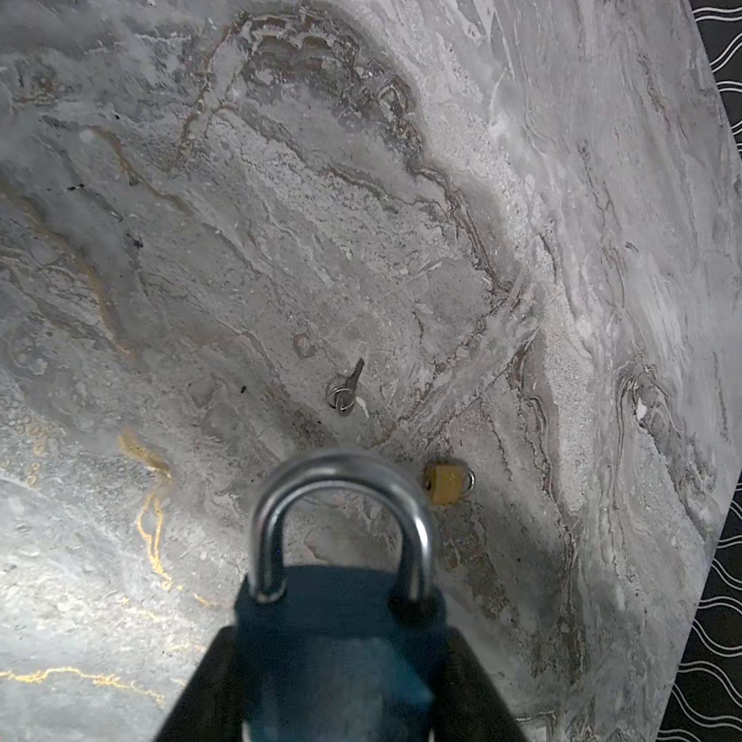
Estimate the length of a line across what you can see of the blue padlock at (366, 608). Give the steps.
Physical span ≈ 3.7 cm
Endpoints: (236, 608), (444, 608)
Apparent span = 444 − 236 = 208 px
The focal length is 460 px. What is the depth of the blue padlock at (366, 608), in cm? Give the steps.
Depth = focal length × physical span ÷ apparent span = 460 × 3.7 ÷ 208 = 8.2 cm
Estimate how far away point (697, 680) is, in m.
0.58
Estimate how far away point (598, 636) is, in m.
0.45
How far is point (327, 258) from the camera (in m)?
0.24
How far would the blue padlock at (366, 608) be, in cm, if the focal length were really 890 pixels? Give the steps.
Depth = focal length × physical span ÷ apparent span = 890 × 3.7 ÷ 208 = 15.8 cm
